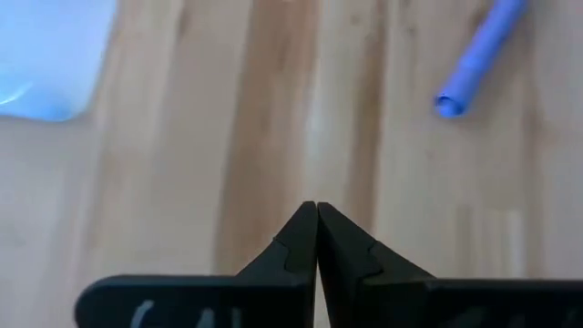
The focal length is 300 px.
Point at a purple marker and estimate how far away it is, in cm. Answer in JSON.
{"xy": [454, 98], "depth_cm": 16.7}
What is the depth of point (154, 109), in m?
0.174
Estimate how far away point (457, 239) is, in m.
0.168
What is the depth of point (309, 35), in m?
0.185
